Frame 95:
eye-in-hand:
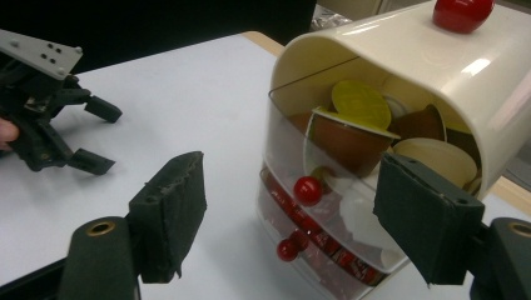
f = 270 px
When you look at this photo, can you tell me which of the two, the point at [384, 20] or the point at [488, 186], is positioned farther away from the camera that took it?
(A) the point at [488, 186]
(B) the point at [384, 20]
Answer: (B) the point at [384, 20]
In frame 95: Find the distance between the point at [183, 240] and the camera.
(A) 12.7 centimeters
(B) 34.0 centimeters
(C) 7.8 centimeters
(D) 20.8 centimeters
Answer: (C) 7.8 centimeters
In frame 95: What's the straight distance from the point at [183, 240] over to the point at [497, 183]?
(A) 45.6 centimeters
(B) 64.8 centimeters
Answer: (A) 45.6 centimeters
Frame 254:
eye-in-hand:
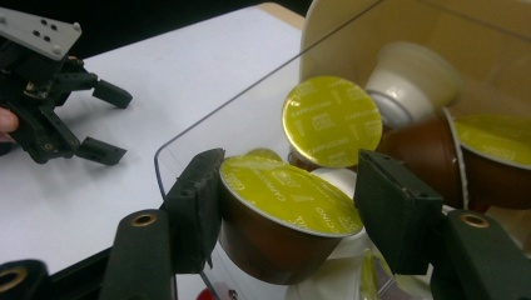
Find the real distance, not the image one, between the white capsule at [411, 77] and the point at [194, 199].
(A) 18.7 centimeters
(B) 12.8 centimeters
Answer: (B) 12.8 centimeters
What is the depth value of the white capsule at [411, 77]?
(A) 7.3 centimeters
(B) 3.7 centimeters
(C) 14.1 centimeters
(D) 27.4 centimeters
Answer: (C) 14.1 centimeters
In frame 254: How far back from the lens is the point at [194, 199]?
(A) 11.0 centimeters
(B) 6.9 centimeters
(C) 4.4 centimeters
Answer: (B) 6.9 centimeters
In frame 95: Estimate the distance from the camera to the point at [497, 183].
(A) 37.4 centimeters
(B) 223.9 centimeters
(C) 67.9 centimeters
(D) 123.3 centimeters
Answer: (A) 37.4 centimeters
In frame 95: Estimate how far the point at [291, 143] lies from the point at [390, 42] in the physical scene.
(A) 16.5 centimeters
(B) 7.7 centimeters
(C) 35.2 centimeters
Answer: (B) 7.7 centimeters
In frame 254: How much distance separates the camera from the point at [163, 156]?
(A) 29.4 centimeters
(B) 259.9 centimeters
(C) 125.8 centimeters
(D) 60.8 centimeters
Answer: (A) 29.4 centimeters
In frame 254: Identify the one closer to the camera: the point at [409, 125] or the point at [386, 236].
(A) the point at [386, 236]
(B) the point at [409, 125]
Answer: (A) the point at [386, 236]
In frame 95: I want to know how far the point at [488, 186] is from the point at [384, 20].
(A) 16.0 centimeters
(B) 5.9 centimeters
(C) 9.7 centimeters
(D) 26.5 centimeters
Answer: (C) 9.7 centimeters
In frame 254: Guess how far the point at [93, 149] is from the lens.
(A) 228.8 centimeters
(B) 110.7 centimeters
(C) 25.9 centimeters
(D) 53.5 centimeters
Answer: (C) 25.9 centimeters
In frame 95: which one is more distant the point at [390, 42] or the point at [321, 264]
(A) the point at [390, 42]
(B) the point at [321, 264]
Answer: (B) the point at [321, 264]
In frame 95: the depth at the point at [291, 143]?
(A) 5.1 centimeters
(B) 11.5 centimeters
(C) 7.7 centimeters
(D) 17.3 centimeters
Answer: (D) 17.3 centimeters
